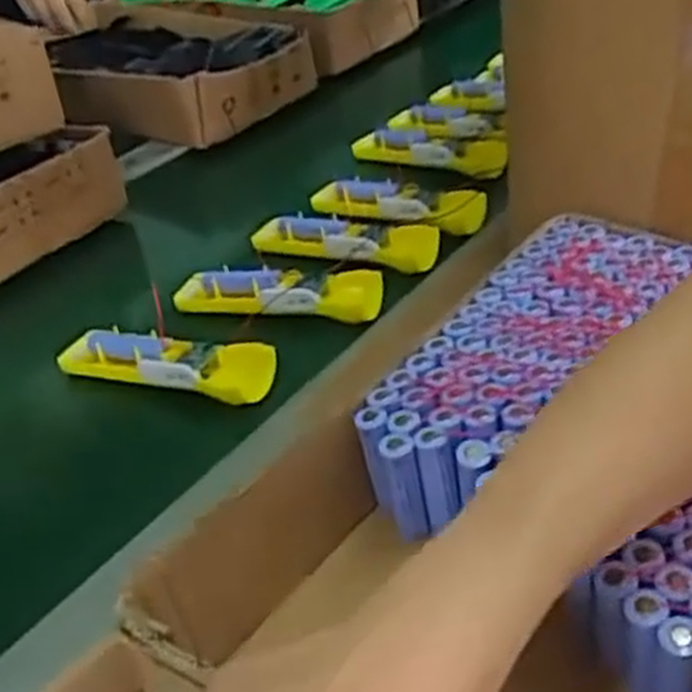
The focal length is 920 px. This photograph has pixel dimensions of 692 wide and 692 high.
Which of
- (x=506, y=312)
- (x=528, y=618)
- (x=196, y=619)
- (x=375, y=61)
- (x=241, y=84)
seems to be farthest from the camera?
(x=375, y=61)

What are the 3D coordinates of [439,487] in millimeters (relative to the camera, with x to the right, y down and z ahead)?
(50, 75, 488)

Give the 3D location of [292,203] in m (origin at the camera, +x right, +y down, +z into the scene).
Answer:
(-0.060, -0.162, 1.053)

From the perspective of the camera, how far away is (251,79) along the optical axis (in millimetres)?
965

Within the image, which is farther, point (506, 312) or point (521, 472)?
point (506, 312)

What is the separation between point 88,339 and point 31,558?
6.88 inches

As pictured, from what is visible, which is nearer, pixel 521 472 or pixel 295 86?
pixel 521 472

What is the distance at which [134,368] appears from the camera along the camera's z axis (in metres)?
0.650

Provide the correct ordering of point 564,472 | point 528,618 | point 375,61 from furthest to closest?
point 375,61 > point 564,472 > point 528,618

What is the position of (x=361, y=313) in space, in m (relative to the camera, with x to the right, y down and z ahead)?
(0.012, -0.024, 0.680)

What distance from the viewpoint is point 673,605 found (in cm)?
37.7

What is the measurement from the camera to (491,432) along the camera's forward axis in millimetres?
473

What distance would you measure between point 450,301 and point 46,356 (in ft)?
1.059

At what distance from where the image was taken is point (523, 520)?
32.2 cm

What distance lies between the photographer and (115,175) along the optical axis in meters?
0.893

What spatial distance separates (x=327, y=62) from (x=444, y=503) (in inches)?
27.97

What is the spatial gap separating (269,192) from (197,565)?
2.143 feet

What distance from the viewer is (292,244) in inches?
30.55

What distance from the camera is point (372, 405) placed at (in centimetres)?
50.2

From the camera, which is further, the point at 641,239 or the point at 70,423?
the point at 70,423

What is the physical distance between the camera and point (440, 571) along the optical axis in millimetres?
307

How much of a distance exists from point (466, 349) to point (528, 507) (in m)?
0.216

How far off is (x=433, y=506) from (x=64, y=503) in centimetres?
33.9
